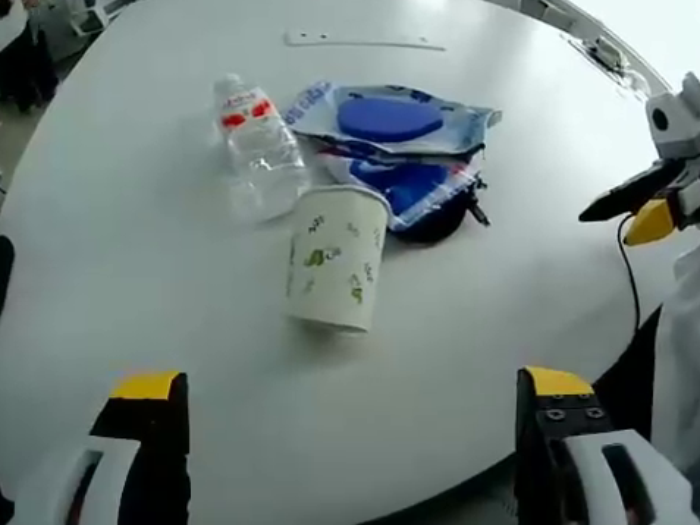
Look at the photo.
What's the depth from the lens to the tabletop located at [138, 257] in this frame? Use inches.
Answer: It's 8.6 in away.
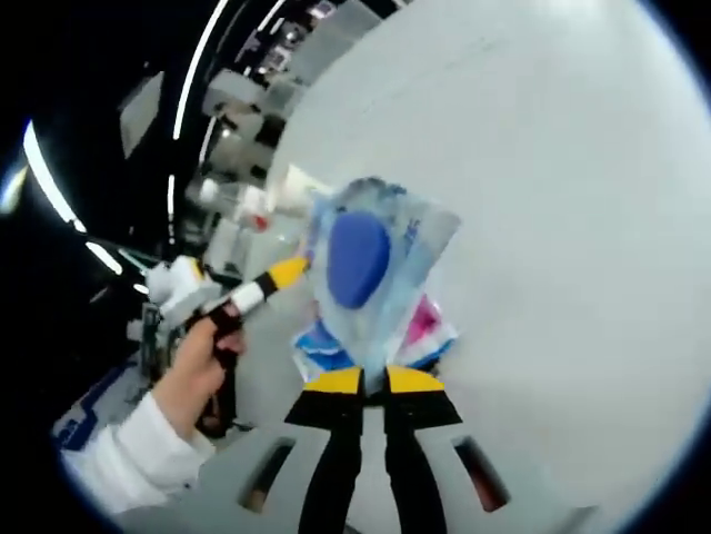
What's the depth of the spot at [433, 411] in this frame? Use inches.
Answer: It's 2.7 in away.
